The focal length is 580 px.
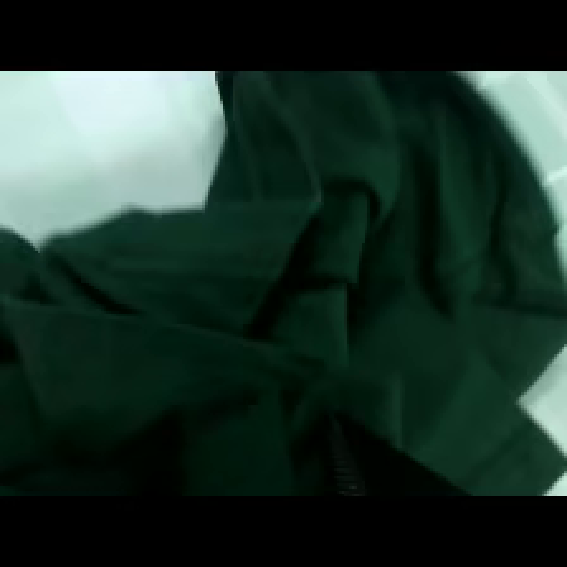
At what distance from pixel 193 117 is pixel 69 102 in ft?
0.203

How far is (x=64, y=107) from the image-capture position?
286 millimetres

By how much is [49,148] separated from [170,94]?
65 millimetres

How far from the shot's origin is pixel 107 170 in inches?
11.11

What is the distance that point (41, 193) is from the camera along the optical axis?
28.2cm

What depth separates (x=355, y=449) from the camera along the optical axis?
161 mm

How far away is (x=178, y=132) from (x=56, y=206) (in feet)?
0.226

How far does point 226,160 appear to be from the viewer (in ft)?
0.916

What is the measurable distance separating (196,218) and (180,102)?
63 mm

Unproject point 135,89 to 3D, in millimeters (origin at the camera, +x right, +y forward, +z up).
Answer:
(-55, 286, 111)

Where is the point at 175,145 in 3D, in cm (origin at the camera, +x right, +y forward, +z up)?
(-3.4, 28.3, 8.3)

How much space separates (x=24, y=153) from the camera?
284 millimetres

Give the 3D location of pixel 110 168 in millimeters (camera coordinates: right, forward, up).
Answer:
(-66, 282, 71)

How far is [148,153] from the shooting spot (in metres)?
0.283

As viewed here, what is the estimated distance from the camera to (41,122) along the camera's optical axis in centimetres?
28.6

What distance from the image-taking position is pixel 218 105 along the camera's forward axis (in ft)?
0.934
